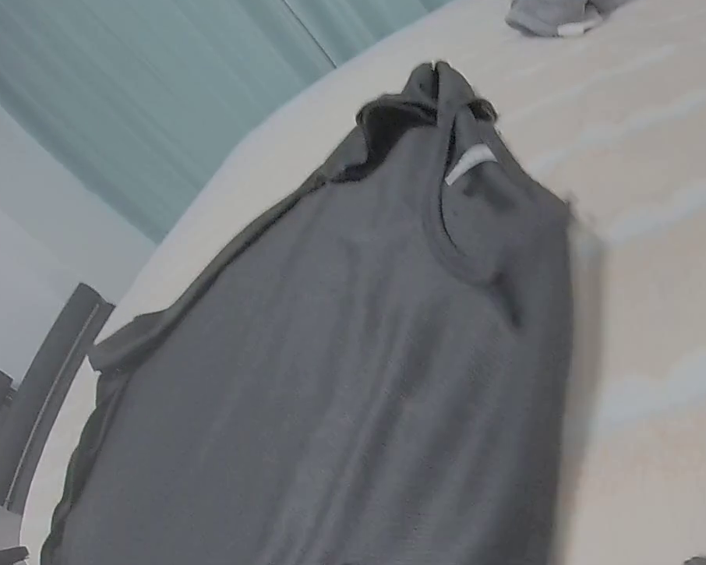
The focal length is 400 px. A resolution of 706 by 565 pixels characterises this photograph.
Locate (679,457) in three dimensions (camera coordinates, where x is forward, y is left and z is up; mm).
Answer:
(74, -82, -43)

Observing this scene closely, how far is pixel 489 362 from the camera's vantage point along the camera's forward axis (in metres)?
0.133

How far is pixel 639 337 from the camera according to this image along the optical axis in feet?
0.343

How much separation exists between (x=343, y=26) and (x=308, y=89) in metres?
0.409

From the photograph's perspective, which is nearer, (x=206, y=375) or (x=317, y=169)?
(x=206, y=375)

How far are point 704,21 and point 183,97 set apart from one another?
2066 millimetres

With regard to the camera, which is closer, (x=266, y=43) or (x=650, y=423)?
(x=650, y=423)

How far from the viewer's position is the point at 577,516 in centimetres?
8.4

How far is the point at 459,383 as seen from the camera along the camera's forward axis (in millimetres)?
137

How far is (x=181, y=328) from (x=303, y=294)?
22.4 cm

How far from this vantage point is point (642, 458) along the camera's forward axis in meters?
0.081

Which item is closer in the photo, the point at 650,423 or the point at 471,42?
the point at 650,423

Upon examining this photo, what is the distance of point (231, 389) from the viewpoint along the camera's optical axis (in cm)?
26.2

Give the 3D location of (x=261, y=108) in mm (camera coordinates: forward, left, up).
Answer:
(1850, 432, 766)

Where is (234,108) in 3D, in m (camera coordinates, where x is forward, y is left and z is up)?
(1.873, 0.557, 0.778)

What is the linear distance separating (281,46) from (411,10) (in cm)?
52.8

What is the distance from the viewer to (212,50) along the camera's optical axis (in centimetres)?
168.8

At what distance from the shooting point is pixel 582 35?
0.307 meters

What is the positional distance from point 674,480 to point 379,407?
0.105 m

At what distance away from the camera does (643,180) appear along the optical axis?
0.485ft

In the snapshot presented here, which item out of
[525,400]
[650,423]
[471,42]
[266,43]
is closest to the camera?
[650,423]

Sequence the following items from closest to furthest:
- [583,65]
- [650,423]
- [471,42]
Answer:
1. [650,423]
2. [583,65]
3. [471,42]

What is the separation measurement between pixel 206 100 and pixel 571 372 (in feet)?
6.876
